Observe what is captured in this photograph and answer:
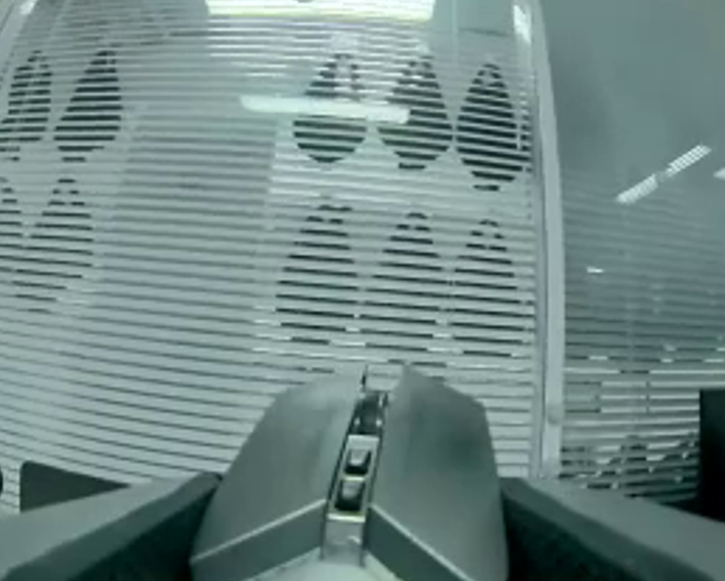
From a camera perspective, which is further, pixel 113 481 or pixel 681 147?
pixel 681 147

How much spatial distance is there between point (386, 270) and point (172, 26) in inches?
27.20

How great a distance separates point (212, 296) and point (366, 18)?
0.642 m

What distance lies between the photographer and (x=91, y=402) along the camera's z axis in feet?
2.142

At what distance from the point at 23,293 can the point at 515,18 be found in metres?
1.150

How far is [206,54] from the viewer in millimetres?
762

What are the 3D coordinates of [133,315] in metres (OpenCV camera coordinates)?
(-0.396, 0.048, 0.687)

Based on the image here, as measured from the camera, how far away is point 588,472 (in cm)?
66.0

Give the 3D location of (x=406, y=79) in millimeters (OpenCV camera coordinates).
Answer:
(85, -414, 773)

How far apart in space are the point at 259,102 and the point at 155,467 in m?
0.678

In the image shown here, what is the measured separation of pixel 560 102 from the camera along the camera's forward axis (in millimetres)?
753

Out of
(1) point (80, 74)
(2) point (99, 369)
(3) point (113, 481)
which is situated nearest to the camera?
(3) point (113, 481)

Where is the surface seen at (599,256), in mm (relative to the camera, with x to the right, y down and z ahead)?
(433, -57, 712)

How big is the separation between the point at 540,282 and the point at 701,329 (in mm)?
366

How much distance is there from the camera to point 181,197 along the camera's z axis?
28.59 inches

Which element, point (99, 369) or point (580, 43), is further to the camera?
point (580, 43)

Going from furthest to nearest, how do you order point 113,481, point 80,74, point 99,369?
point 80,74
point 99,369
point 113,481

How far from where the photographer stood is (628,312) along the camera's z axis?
27.58 inches

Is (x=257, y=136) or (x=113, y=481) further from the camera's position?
(x=257, y=136)

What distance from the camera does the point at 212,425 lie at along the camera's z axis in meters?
0.662

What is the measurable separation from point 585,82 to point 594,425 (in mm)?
676

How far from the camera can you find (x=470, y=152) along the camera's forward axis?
2.482 feet

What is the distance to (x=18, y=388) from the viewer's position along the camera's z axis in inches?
25.36
